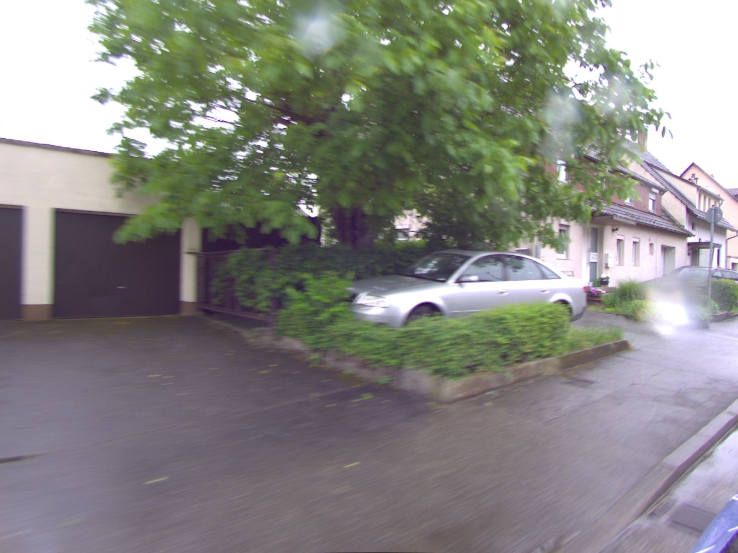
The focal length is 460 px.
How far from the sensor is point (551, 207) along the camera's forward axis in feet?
29.6

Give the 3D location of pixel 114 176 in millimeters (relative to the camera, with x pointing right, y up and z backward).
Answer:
(-5153, 1948, -9361)

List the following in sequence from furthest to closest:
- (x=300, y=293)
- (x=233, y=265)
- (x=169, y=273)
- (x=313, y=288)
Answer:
(x=169, y=273), (x=233, y=265), (x=313, y=288), (x=300, y=293)

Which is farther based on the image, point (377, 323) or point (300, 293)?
point (300, 293)

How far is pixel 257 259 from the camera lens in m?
7.61

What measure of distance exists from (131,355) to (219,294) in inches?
112

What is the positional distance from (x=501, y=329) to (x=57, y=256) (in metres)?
8.93

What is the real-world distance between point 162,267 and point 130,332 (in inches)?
102

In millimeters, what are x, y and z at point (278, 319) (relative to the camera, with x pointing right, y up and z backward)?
(-1469, -677, -7504)

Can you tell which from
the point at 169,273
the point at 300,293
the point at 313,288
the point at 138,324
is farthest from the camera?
the point at 169,273

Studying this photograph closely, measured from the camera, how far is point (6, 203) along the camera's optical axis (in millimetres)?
8828

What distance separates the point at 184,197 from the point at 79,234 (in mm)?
4619

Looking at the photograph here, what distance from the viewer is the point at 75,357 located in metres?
6.34

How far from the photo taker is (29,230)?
9.01m

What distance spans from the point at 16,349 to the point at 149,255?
3.96m

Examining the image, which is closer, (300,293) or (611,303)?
(300,293)

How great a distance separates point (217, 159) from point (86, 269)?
16.0 ft

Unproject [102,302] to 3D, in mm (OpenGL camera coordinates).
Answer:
(-5682, -529, -9897)

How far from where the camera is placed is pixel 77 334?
7802 mm

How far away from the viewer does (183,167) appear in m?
7.73

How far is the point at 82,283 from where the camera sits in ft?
31.8

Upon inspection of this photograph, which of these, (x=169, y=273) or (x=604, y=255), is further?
(x=604, y=255)

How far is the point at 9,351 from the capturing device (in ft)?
21.3
